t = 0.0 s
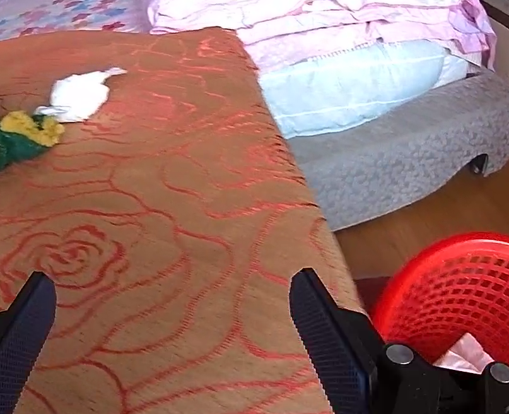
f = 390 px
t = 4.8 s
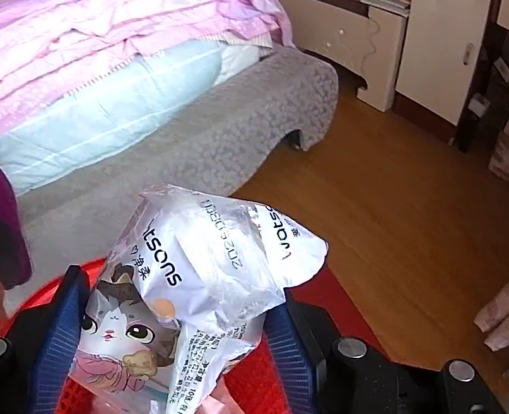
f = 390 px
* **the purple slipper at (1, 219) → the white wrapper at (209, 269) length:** 64.8 centimetres
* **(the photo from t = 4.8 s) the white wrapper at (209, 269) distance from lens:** 8.8 centimetres
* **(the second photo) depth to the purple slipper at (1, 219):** 57.4 centimetres
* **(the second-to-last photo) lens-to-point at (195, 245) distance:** 19.2 centimetres
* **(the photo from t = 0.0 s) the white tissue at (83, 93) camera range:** 25.5 centimetres
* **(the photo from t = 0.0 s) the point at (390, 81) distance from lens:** 79.2 centimetres
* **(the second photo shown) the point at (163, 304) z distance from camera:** 8.7 centimetres
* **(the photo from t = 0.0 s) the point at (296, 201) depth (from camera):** 21.4 centimetres
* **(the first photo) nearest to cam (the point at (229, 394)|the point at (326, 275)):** The point at (229, 394)
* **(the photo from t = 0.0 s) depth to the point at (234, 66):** 32.7 centimetres
